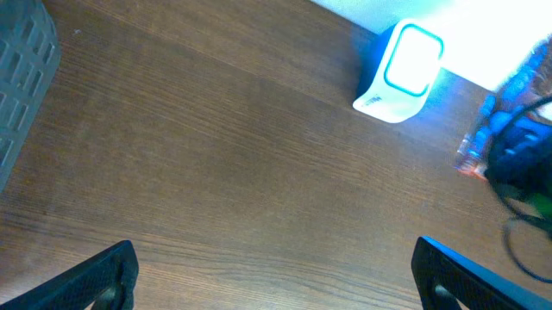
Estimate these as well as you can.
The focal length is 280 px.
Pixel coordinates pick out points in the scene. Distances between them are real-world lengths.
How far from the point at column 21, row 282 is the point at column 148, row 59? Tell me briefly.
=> 28.9 centimetres or so.
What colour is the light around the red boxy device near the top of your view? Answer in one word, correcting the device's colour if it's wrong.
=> White
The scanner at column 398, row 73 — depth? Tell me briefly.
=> About 38.8 centimetres.
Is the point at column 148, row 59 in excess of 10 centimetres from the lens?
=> Yes
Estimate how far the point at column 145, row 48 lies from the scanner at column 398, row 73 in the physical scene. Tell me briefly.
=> Roughly 34.2 centimetres.
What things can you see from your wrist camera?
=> I can see a wood-grain surface, a white boxy device lit in blue, part of a grey slotted container, a blurry blue object, a dark cable and my two gripper fingers.
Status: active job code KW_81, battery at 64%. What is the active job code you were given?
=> KW_81
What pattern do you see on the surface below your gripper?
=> It has a streaky wood-grain pattern running across it.
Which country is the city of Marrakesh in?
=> Morocco
